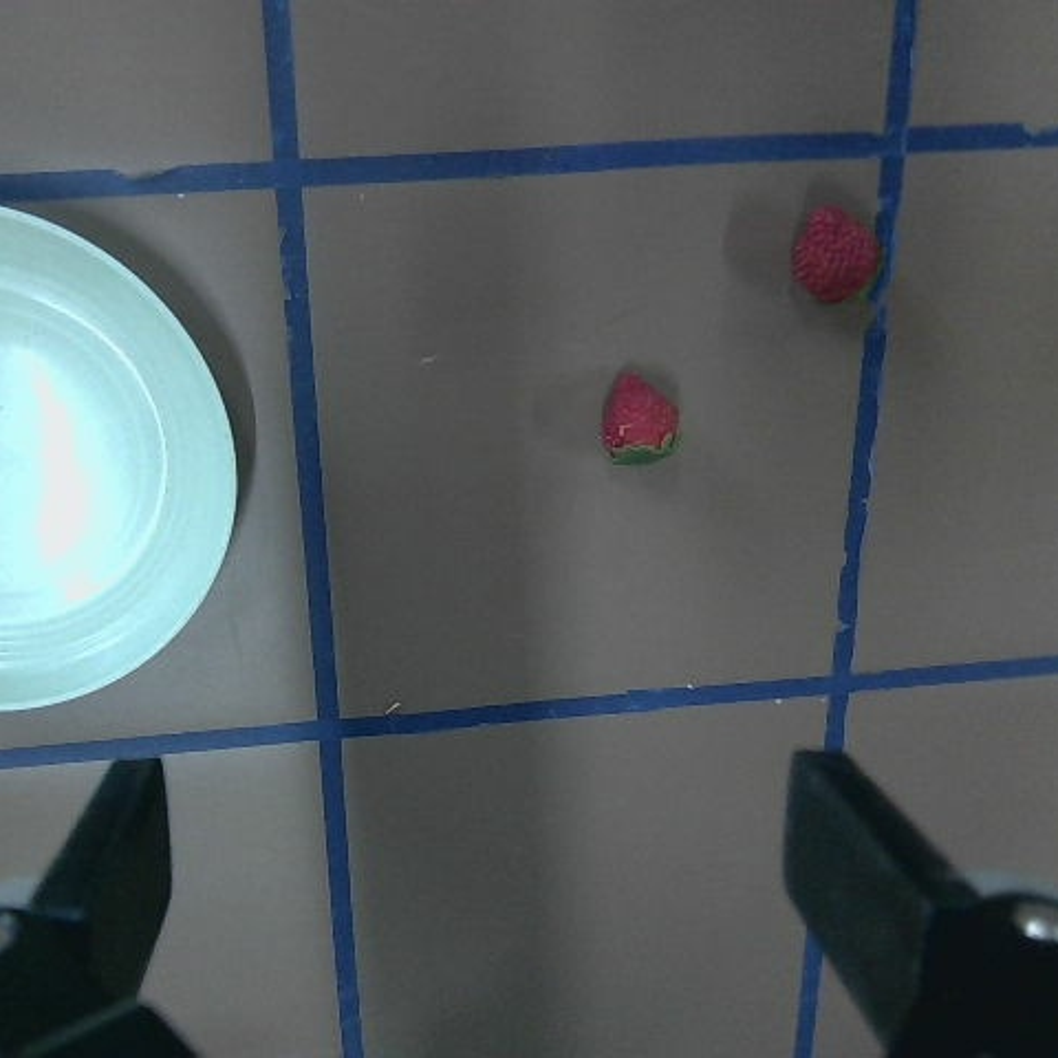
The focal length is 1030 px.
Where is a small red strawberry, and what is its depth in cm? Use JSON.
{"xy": [640, 417], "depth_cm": 40.6}
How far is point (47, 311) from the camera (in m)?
0.39
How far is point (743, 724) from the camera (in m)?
0.48
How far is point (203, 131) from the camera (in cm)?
38.5
